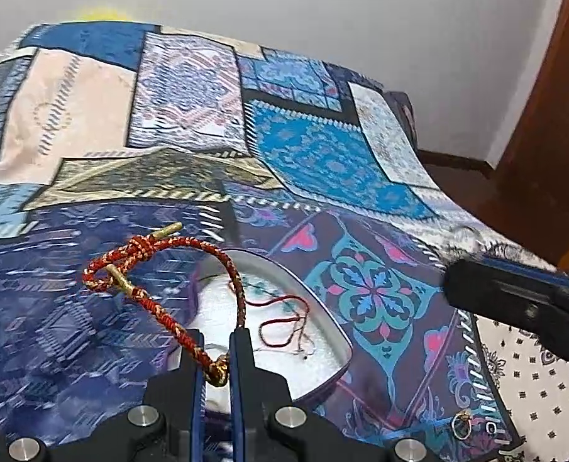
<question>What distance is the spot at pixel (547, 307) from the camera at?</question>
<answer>10.0 cm</answer>
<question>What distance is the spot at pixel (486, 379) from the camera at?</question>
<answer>26.5 cm</answer>
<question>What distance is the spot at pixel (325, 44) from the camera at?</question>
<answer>141.0 cm</answer>
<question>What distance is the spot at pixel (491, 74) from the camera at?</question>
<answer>171.2 cm</answer>
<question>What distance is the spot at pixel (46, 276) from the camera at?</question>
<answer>19.7 cm</answer>
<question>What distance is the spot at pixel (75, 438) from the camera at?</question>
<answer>14.7 cm</answer>
